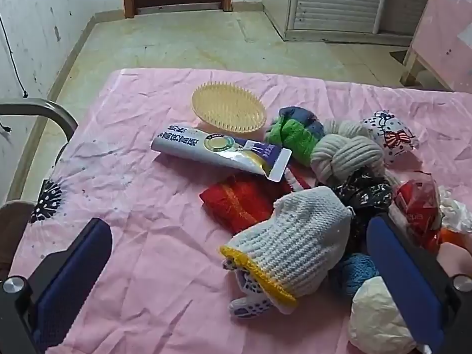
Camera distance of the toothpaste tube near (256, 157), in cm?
approximately 25.0 centimetres
